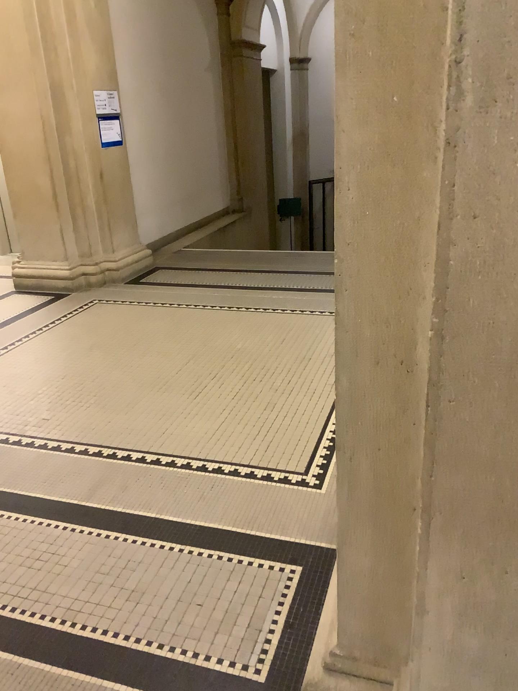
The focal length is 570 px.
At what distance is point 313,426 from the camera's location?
3.00 metres

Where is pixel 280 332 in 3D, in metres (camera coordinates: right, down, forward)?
(0.17, -0.04, 4.32)

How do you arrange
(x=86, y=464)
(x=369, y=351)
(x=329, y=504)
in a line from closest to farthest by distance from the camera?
(x=369, y=351), (x=329, y=504), (x=86, y=464)

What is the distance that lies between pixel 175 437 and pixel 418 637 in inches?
77.5

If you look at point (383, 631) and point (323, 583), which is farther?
point (323, 583)

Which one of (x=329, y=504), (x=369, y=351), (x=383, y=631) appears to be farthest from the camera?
(x=329, y=504)

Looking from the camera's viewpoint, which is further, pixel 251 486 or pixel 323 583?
pixel 251 486

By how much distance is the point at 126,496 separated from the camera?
2.52m

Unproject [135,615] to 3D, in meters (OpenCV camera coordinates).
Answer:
(-0.41, 0.92, 1.91)

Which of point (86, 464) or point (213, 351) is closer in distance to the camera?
point (86, 464)

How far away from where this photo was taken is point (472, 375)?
0.92m

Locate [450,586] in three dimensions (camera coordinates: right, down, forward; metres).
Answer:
(0.37, 0.47, 1.09)

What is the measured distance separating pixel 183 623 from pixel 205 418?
1.37m

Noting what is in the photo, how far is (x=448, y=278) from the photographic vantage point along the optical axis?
0.88 meters

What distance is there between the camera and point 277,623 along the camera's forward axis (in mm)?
1840

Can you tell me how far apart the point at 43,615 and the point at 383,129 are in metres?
1.86

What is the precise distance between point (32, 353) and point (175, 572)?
2.62 metres

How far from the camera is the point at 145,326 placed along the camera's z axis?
4582 millimetres

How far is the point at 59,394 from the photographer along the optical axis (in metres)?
3.53

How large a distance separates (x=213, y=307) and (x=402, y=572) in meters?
3.78

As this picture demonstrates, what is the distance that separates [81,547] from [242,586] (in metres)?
0.68

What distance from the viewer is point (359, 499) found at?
129cm

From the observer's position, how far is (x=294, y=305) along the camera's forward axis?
4.88 m
